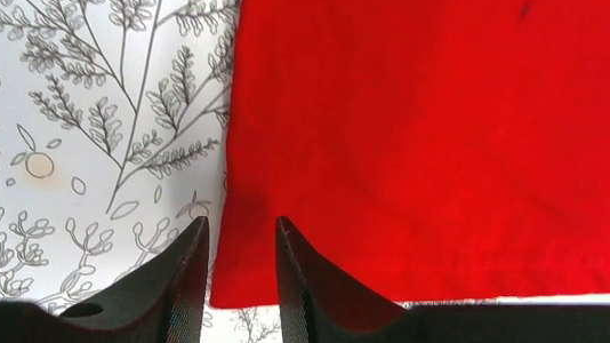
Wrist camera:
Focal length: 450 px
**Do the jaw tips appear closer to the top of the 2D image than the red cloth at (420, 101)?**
No.

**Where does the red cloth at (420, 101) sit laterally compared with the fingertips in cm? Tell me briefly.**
Just about 6.0 centimeters to the right.

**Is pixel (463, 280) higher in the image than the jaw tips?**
No.

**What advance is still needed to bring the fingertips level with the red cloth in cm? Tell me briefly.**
Roughly 3.1 centimeters ahead of the tips.

